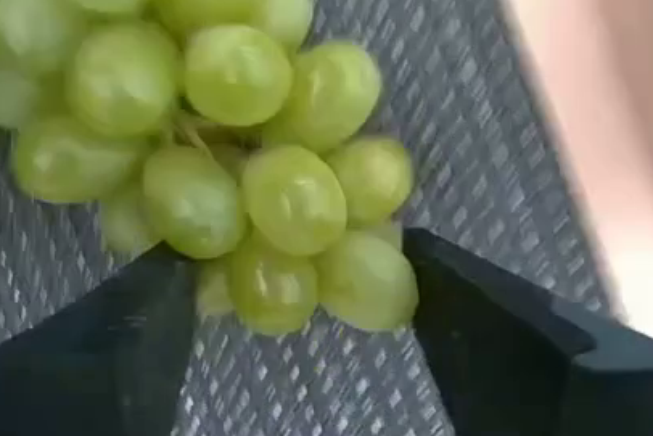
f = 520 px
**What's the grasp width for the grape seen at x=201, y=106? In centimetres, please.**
About 1.8 centimetres across.

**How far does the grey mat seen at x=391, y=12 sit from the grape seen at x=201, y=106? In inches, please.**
roughly 2.6 inches

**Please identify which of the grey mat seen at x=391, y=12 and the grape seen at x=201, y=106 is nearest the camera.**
the grape

